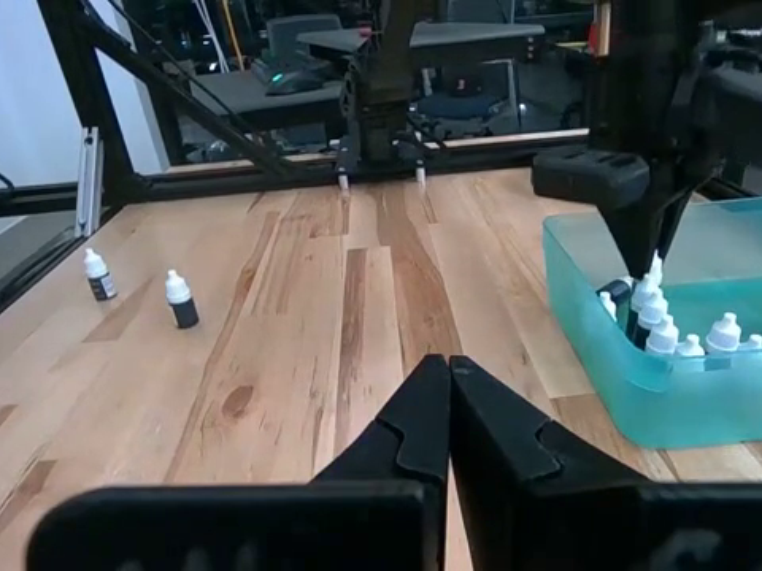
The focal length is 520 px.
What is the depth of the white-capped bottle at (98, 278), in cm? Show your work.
Actual size ≈ 4.7 cm
Endpoints: (87, 250), (107, 298)
Apparent size = sqrt((107 - 87)^2 + (298 - 250)^2) = 52 px
Distance from the camera = focal length * actual size / apparent size = 520 * 4.7 / 52 = 47.0 cm
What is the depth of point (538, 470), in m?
0.060
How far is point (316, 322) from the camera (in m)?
0.416
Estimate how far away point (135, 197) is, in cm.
73.2
